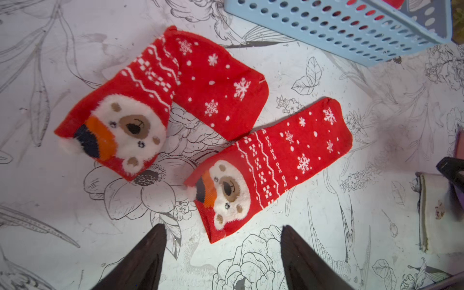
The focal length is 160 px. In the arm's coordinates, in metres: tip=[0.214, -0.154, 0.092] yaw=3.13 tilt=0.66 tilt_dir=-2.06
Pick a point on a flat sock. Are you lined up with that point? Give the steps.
Flat sock: pixel (271, 166)
Where the gripper would land if lowered straight down: (200, 204)
Offset right in the picture: about 0.087 m
Offset up in the picture: about 0.034 m
Picture right, in the arm's axes = (cos(yaw), sin(yaw)) = (cos(3.13), sin(3.13)) = (-1.000, 0.012)
Picture up, in the arm's axes = (-sin(yaw), cos(yaw)) = (-0.012, -1.000)
Move = offset right * picture right + offset up * picture up = 0.087 * (-1.000, 0.012) + 0.034 * (-0.012, -1.000) = (-0.087, -0.033) m
New position = tip + move = (0.214, -0.154) + (-0.087, -0.033) = (0.127, -0.187) m
Distance to move = sqrt((-0.087)^2 + (-0.033)^2) = 0.093 m
Lined up (within 0.02 m)? 0.093 >= 0.02, so no
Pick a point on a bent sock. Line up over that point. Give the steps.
Bent sock: pixel (176, 93)
Where the gripper would land if lowered straight down: (200, 204)
Offset right in the picture: about -0.024 m
Offset up in the picture: about 0.106 m
Picture right, in the arm's axes = (cos(yaw), sin(yaw)) = (cos(3.13), sin(3.13)) = (-1.000, 0.012)
Picture up, in the arm's axes = (-sin(yaw), cos(yaw)) = (-0.012, -1.000)
Move = offset right * picture right + offset up * picture up = -0.024 * (-1.000, 0.012) + 0.106 * (-0.012, -1.000) = (0.023, -0.106) m
New position = tip + move = (0.214, -0.154) + (0.023, -0.106) = (0.237, -0.260) m
Distance to move = sqrt(0.023^2 + (-0.106)^2) = 0.108 m
Lined up before the move (within 0.02 m)? 0.108 >= 0.02, so no
